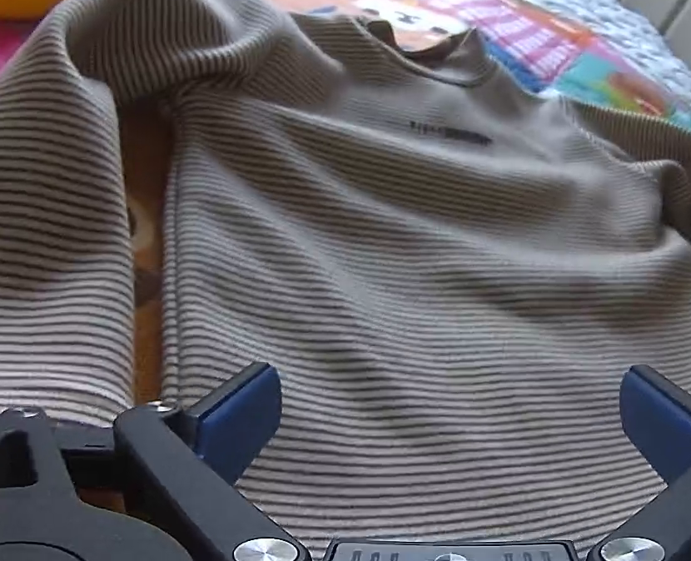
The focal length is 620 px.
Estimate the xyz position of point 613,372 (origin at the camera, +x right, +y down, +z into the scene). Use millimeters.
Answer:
(122, 45, 269)

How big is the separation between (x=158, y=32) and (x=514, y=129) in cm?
24.8

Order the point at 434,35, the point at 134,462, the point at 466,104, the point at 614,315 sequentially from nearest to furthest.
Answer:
1. the point at 134,462
2. the point at 614,315
3. the point at 466,104
4. the point at 434,35

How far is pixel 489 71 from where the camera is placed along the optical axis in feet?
1.396

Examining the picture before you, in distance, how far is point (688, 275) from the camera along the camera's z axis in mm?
333

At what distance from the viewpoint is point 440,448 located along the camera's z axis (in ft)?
0.694

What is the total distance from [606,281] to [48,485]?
0.971 ft

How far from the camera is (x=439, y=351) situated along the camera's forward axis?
0.814ft

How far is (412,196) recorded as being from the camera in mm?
314

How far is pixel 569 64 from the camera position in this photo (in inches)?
25.34

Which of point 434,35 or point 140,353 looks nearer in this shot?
point 140,353

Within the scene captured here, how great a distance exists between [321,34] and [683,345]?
283 mm

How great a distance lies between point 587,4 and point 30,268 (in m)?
1.058

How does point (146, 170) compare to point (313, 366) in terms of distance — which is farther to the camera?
point (146, 170)

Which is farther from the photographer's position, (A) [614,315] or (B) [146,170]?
(A) [614,315]

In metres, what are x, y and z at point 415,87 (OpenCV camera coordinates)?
(0.042, -0.120, 0.374)

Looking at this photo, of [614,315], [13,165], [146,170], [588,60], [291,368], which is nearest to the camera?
[13,165]

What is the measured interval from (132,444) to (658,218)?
1.255ft

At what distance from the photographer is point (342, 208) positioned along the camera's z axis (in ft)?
0.930

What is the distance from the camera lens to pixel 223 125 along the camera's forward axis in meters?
0.279

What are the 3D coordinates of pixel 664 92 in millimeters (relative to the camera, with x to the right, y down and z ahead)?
(398, -235, 686)

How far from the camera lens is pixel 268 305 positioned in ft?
0.777
